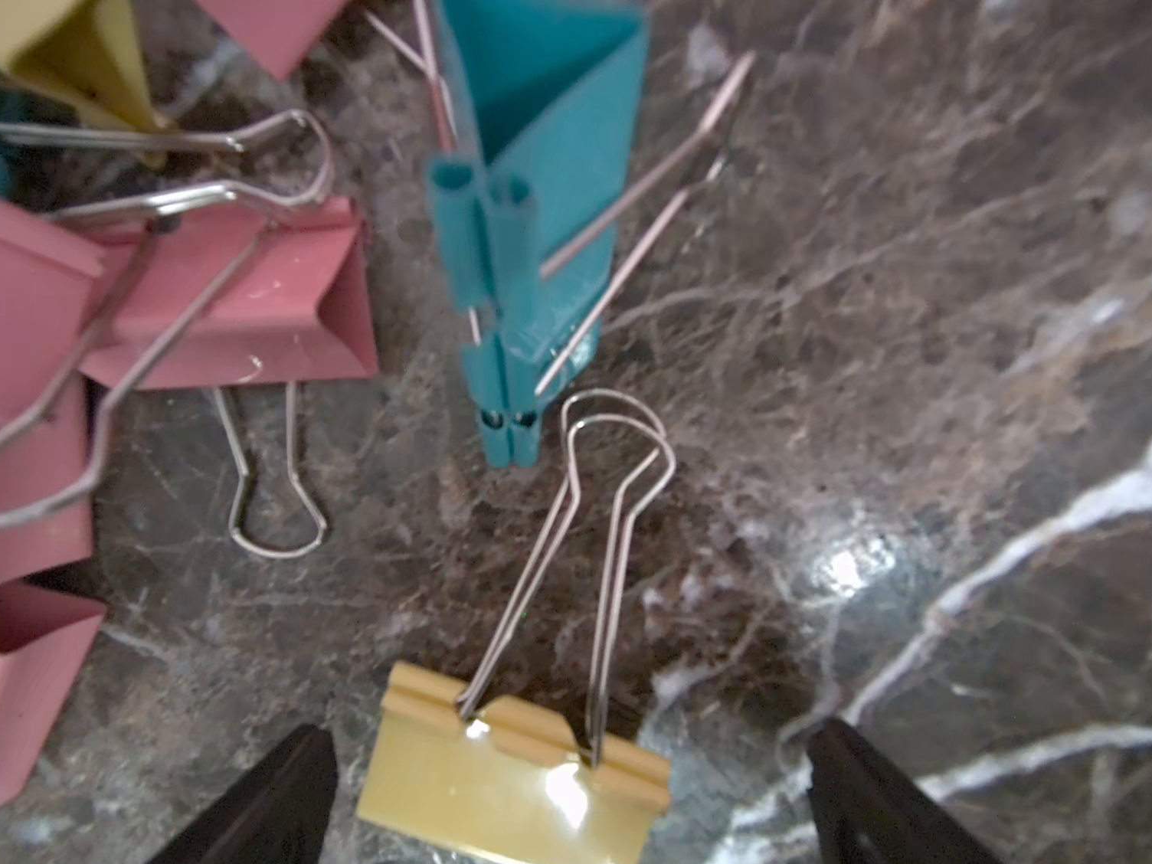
**From this vantage point, how far off is the yellow clip at (510, 788)?
[A] 89 mm
[B] 21 mm
[C] 44 mm**
[A] 89 mm

**Work out how long the yellow clip at (510, 788) is.
[A] 75 mm
[B] 50 mm**
[B] 50 mm

